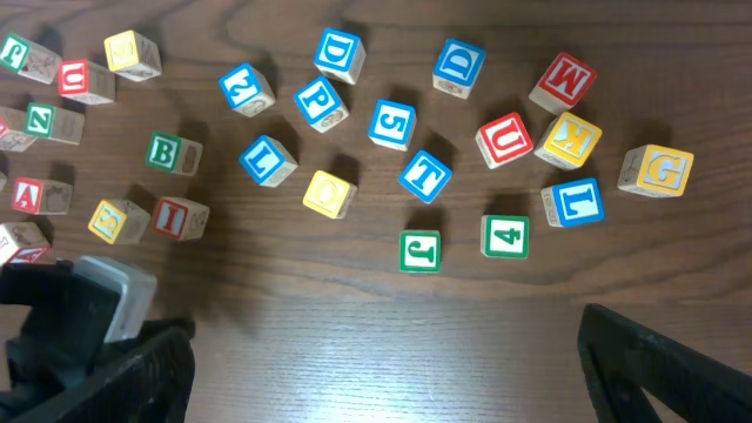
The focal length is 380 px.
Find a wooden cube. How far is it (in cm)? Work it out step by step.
Pixel: (119, 223)
Opposite edges: (107, 242), (131, 202)
Size in pixels = √((131 - 107)² + (242 - 202)²) = 47 px
Real size ≈ 4.0 cm
Distance = focal length · real size / size in pixels = 380 · 4.0 / 47 = 32.3 cm
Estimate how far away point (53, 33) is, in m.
0.38
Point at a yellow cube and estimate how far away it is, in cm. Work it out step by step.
Pixel: (570, 139)
Opposite edges: (547, 130), (589, 153)
Size in pixels = √((589 - 547)² + (153 - 130)²) = 48 px
Real size ≈ 3.4 cm
Distance = focal length · real size / size in pixels = 380 · 3.4 / 48 = 26.9 cm
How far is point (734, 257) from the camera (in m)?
0.28
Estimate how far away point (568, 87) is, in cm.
27.1
